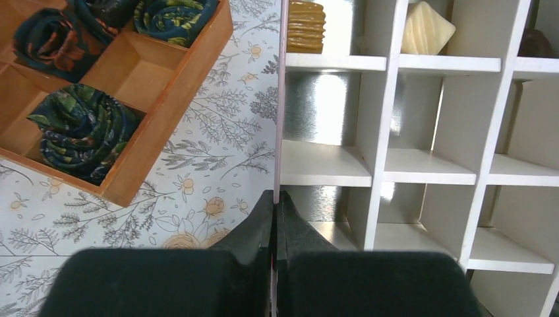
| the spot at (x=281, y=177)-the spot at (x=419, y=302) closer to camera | spot at (x=419, y=302) |
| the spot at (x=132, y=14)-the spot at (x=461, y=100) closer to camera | spot at (x=461, y=100) |
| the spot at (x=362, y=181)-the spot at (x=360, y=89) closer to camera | spot at (x=362, y=181) |
